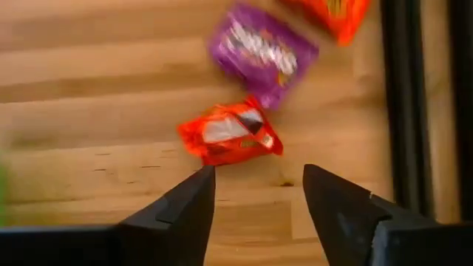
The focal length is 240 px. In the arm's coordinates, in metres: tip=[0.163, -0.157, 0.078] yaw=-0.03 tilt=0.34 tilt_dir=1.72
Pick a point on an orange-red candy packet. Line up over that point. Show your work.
Orange-red candy packet: at (230, 136)
Going straight down, the gripper lands at: (262, 155)
Gap right in the picture ≈ -0.023 m
Gap up in the picture ≈ 0.015 m
Picture right, in the arm's axes = (cos(yaw), sin(yaw)) = (cos(-0.03), sin(-0.03)) = (1.000, -0.030)
Picture up, in the arm's axes = (-sin(yaw), cos(yaw)) = (0.030, 1.000)
Move = gap right × picture right + gap up × picture up = -0.023 × (1.000, -0.030) + 0.015 × (0.030, 1.000) = (-0.023, 0.016) m
Target = tip + move = (0.163, -0.157) + (-0.023, 0.016) = (0.140, -0.141) m
Length of the move = √((-0.023)² + 0.016²) = 0.028 m
Lined up already (within 0.02 m)? 0.028 ≥ 0.02, so no
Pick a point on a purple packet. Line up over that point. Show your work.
Purple packet: at (261, 52)
Going straight down, the gripper lands at: (262, 155)
Gap right in the picture ≈ 0.000 m
Gap up in the picture ≈ 0.081 m
Picture right, in the arm's axes = (cos(yaw), sin(yaw)) = (cos(-0.03), sin(-0.03)) = (1.000, -0.030)
Picture up, in the arm's axes = (-sin(yaw), cos(yaw)) = (0.030, 1.000)
Move = gap right × picture right + gap up × picture up = 0.000 × (1.000, -0.030) + 0.081 × (0.030, 1.000) = (0.002, 0.081) m
Target = tip + move = (0.163, -0.157) + (0.002, 0.081) = (0.165, -0.076) m
Length of the move = √(0.002² + 0.081²) = 0.081 m
Lined up already (within 0.02 m)? 0.081 ≥ 0.02, so no
